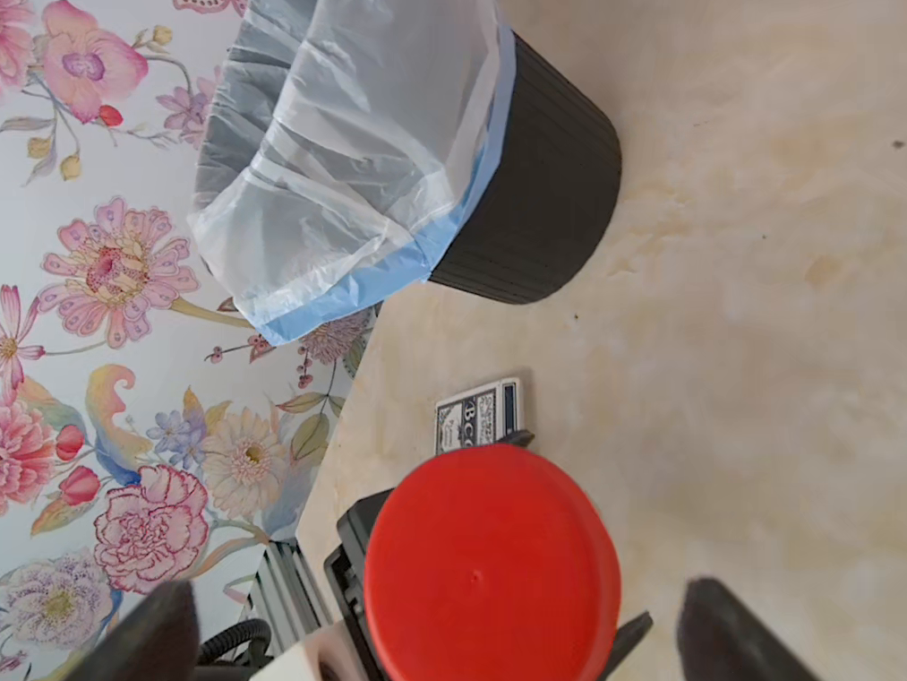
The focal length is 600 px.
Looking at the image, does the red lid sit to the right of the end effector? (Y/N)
Y
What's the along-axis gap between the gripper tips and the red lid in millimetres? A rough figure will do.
45 mm
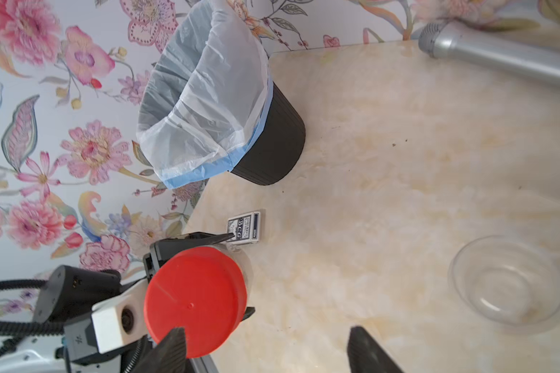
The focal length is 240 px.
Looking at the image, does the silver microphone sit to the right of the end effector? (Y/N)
Y
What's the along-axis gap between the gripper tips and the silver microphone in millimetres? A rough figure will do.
283 mm
